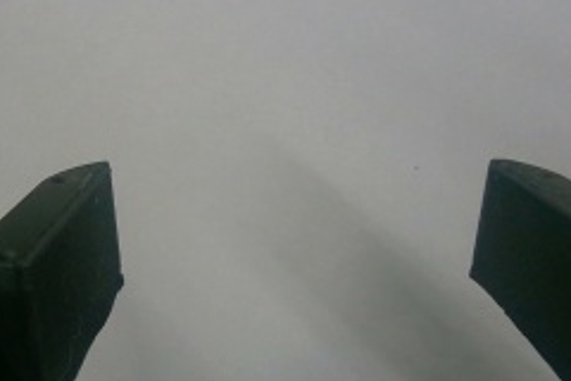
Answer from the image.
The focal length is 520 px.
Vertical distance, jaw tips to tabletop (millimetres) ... 37
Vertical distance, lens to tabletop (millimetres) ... 140
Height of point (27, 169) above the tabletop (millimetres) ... 0
